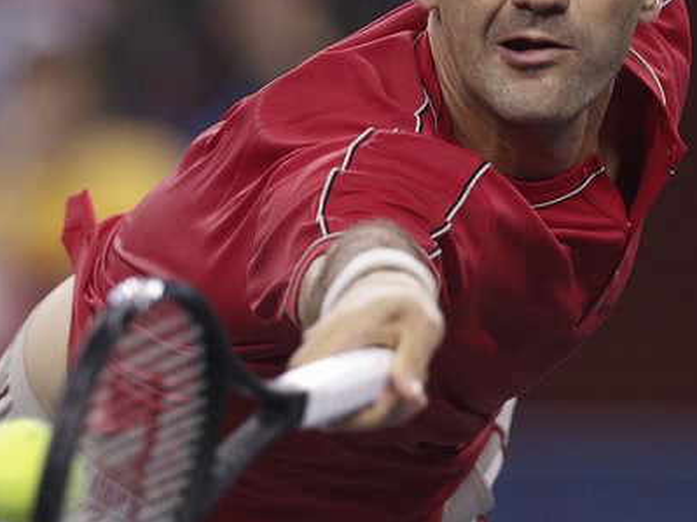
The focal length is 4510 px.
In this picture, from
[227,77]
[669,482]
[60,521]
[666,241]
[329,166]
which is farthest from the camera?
[666,241]

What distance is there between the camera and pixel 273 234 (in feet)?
20.5

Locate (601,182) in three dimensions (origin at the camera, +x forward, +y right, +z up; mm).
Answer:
(7345, 412, 128)

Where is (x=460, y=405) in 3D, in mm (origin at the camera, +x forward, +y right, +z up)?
(7219, 179, -232)

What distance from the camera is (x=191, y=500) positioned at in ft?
18.1

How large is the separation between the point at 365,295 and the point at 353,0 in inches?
489

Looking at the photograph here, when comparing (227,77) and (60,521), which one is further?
(227,77)

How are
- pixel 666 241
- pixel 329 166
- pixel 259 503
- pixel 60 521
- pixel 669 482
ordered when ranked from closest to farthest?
1. pixel 60 521
2. pixel 329 166
3. pixel 259 503
4. pixel 669 482
5. pixel 666 241

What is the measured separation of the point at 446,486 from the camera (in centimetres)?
790

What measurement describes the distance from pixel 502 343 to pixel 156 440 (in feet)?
4.46

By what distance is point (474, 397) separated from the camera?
7.15 meters

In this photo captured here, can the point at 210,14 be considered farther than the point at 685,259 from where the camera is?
No

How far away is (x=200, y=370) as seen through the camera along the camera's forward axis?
17.9 ft

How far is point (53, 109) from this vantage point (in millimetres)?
16102

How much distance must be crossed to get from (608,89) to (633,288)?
13408mm

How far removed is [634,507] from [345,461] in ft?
22.9

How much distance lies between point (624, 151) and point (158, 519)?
7.52 feet

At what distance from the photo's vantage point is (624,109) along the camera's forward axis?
7.77 m

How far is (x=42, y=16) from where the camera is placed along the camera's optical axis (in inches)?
683

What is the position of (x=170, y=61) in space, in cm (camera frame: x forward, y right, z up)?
(1745, -69, 77)

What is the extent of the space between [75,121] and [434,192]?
988cm

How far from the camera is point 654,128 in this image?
7644 millimetres

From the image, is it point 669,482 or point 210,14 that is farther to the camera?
point 210,14
